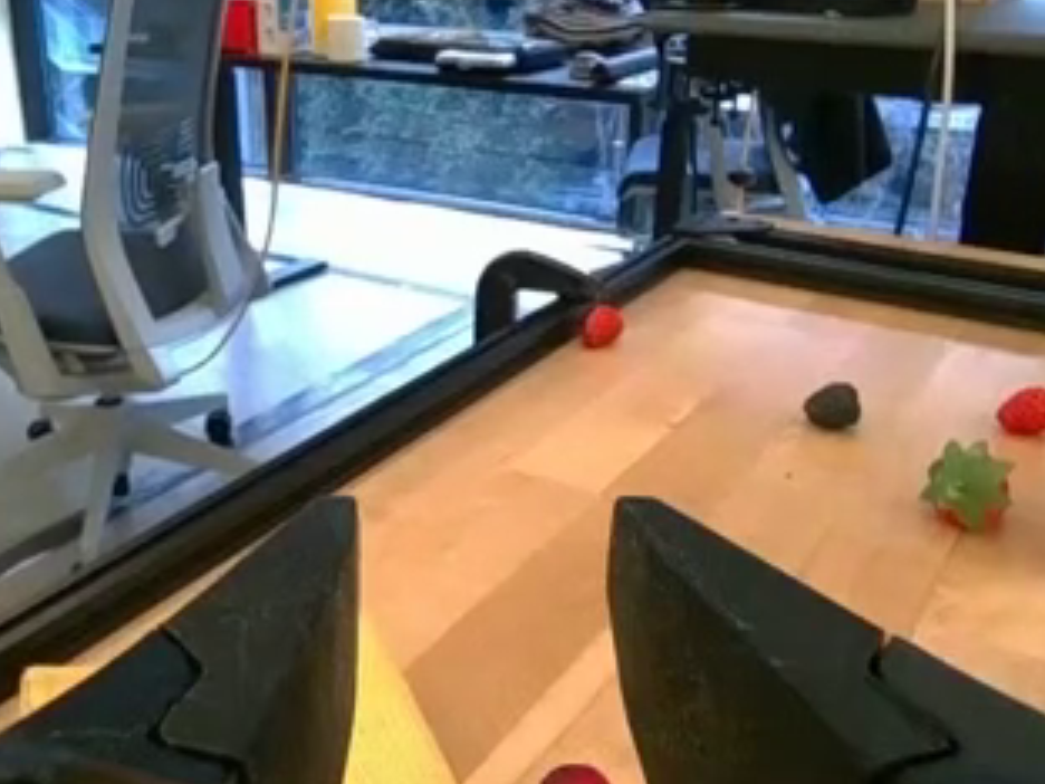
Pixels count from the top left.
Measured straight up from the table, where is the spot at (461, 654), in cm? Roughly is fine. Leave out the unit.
0
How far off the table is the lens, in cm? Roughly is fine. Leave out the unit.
26
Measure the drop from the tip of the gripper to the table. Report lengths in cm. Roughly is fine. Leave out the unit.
20
